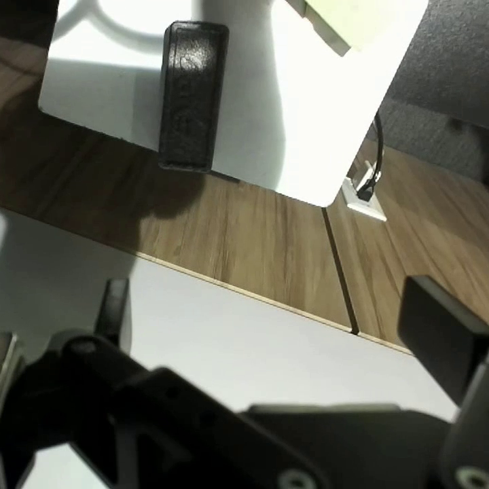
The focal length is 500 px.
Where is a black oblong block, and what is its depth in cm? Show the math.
Pixel: (195, 39)
Endpoints: (162, 93), (220, 98)
Span in pixels = √((220 − 162)² + (98 − 93)²) = 58 px
Real span ≈ 5.3 cm
Distance = focal length × real span / span in pixels = 500 × 5.3 / 58 = 45.7 cm
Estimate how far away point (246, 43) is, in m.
0.44
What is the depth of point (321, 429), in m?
0.09
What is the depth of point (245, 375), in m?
0.53
